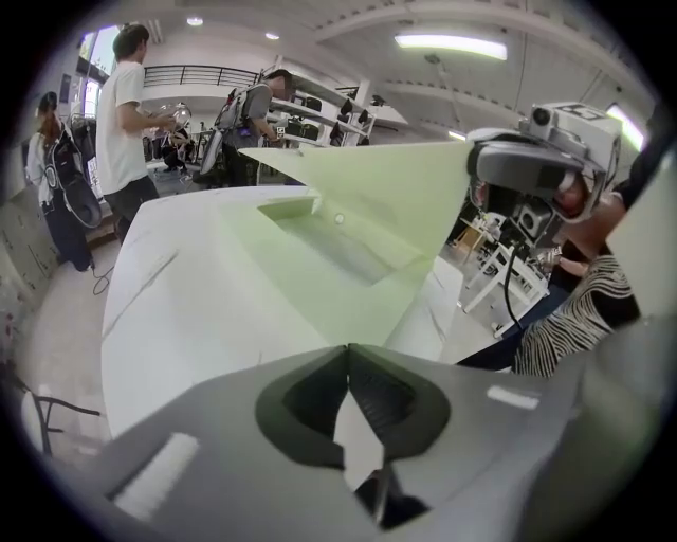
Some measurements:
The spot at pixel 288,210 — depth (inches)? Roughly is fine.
13

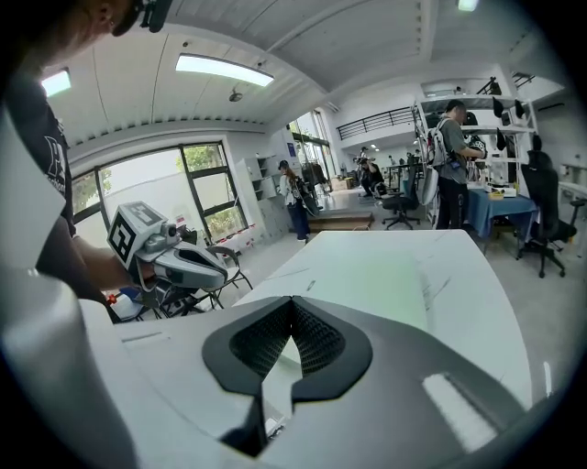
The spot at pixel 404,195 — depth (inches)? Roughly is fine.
73

